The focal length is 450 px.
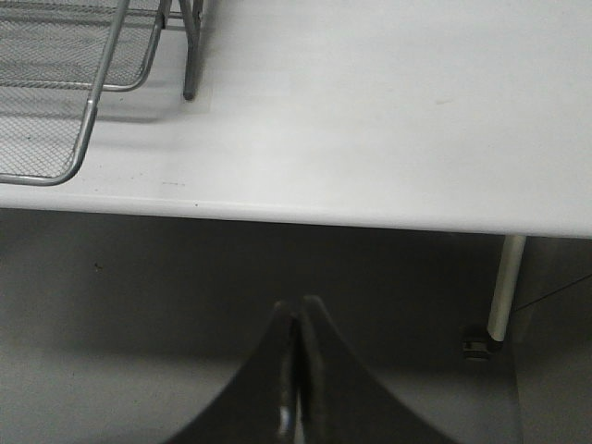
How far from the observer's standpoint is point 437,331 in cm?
105.6

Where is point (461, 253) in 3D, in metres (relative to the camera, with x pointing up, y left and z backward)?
(-0.105, -0.414, -1.128)

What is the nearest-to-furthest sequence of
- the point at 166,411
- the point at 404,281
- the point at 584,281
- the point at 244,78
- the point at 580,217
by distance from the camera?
the point at 580,217, the point at 244,78, the point at 584,281, the point at 166,411, the point at 404,281

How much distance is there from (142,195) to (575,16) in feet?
1.564

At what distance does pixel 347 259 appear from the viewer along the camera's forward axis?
1.126 m

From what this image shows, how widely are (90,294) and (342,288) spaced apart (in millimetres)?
610

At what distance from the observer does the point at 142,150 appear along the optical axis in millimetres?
419

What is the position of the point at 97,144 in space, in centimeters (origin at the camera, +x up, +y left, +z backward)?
(6.1, 18.0, -42.2)

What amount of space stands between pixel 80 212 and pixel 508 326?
0.911m

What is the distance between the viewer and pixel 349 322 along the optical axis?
42.11 inches

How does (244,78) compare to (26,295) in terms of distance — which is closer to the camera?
(244,78)

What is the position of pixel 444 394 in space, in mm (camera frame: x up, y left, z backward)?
(-401, -331, -1006)

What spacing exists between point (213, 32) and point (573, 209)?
0.380 meters

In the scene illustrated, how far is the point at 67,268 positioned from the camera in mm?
1135

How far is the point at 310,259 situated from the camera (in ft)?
3.698

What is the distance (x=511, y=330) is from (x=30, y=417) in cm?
105.8

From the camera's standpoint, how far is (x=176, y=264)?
1.129 meters

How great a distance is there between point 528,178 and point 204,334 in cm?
84.2

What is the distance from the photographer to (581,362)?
2.284ft

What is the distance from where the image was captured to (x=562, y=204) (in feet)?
1.298

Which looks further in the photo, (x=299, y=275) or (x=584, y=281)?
(x=299, y=275)

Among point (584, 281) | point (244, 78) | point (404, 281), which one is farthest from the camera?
point (404, 281)

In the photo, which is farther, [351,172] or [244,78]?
[244,78]
